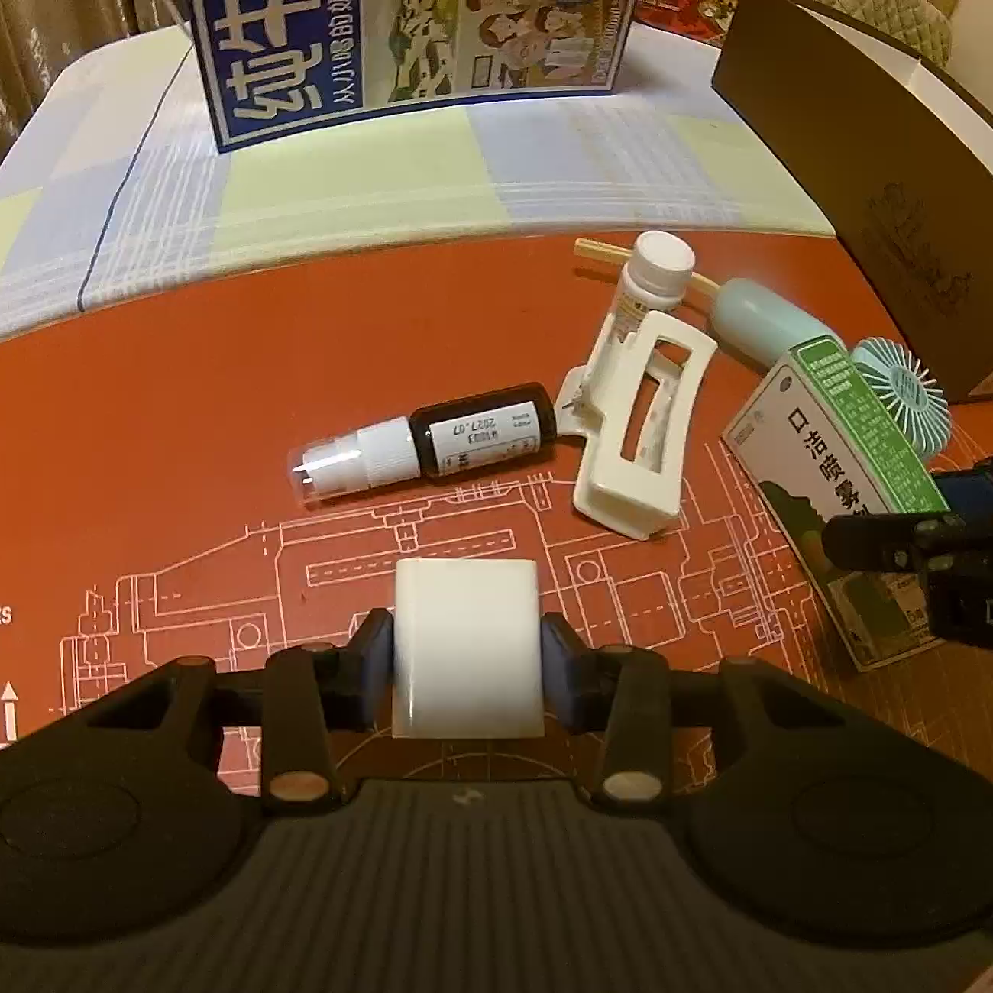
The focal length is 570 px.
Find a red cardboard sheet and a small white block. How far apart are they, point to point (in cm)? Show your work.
Red cardboard sheet: at (100, 427), depth ≈ 19.8 cm
Small white block: at (466, 646), depth ≈ 13.4 cm
Gap in the image plane ≈ 16.3 cm
Depth gap = 19.8 - 13.4 = 6.4 cm
Distance = sqrt(gap in the image plane^2 + depth gap^2) = sqrt(16.3^2 + 6.4^2) = 17.5 cm
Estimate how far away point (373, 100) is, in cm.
28.5
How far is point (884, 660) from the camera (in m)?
0.158
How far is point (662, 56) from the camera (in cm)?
39.1
